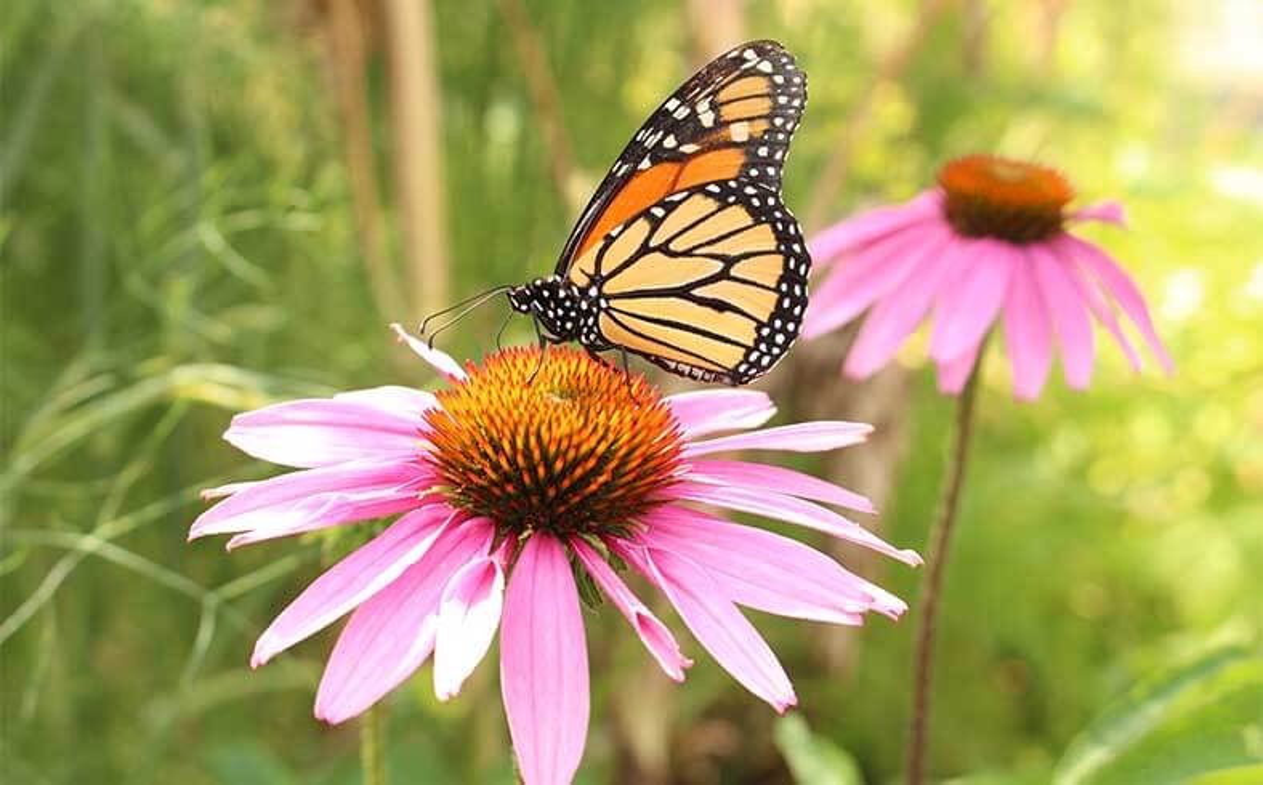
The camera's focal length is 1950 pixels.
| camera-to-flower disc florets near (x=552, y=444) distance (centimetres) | 29.5 |
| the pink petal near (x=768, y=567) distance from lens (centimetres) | 28.2 |
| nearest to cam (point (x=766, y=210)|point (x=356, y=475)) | point (x=356, y=475) |
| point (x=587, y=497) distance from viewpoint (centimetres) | 29.2 |
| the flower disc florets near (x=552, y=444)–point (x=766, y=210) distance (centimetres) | 8.6 |
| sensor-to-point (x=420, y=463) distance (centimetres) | 30.0 |
